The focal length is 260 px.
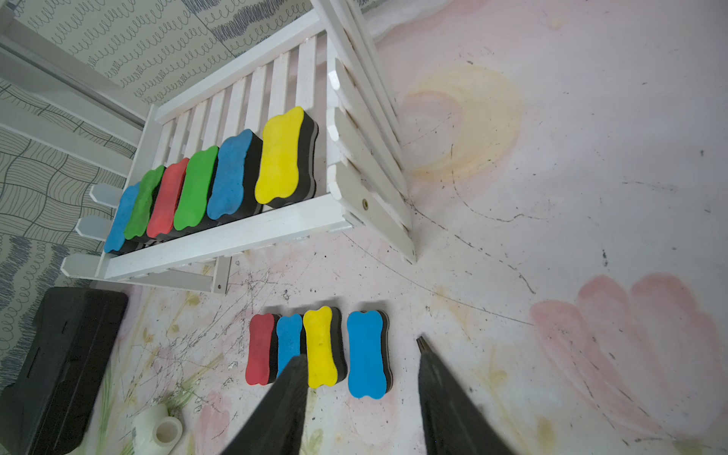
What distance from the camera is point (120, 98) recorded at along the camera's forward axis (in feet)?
0.988

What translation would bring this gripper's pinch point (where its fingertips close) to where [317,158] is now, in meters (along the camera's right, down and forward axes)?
(-0.034, -0.098, 0.105)

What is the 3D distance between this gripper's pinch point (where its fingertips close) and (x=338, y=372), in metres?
0.176

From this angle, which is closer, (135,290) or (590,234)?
(590,234)

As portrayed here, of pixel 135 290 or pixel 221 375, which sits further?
pixel 135 290

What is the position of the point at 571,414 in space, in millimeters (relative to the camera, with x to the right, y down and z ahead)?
(154, 131, 186)

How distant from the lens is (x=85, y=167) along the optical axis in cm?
61.2

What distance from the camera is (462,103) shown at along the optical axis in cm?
30.5

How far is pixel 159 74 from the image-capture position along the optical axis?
0.583 m

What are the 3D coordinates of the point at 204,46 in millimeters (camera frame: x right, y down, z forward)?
(-325, -341, 529)

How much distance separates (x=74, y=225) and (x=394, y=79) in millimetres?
762

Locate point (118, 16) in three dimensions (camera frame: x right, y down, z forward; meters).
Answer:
(-0.455, -0.361, 0.477)

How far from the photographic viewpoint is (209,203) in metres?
0.198

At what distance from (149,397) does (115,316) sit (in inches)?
6.81

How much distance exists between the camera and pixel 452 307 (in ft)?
0.791

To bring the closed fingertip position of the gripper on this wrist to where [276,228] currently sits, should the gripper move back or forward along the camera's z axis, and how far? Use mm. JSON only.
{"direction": "forward", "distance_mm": 79}

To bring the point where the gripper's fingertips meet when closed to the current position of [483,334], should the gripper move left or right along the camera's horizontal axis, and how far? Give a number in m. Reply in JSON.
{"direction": "right", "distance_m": 0.108}

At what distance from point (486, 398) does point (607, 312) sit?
0.366 ft

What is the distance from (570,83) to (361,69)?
22.0cm

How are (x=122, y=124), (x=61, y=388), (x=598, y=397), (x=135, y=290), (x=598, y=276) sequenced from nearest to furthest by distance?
(x=598, y=397) < (x=598, y=276) < (x=122, y=124) < (x=61, y=388) < (x=135, y=290)

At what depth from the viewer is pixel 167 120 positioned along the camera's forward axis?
1.071 feet

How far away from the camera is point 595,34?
0.262 metres

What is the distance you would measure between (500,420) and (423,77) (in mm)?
358

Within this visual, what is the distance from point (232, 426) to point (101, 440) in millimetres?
284

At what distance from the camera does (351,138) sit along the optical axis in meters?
0.153

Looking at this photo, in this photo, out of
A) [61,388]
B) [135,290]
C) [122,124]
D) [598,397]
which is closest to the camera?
[598,397]

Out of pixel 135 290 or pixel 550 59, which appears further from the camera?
pixel 135 290
